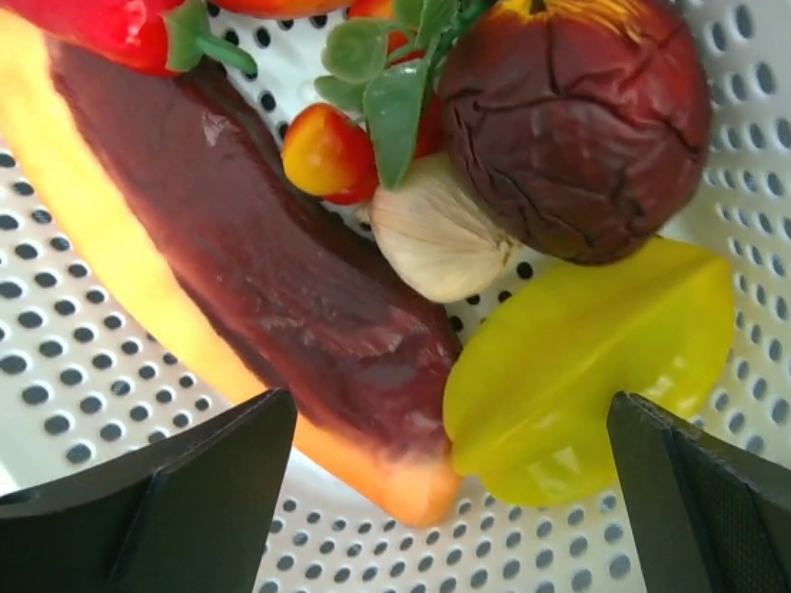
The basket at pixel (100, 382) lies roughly 13.0 cm from the fingertips.
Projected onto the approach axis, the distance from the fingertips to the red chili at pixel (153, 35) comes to 8.5 cm.
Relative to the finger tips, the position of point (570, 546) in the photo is lower.
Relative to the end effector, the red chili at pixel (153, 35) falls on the left.
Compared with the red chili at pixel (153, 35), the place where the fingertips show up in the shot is lower.
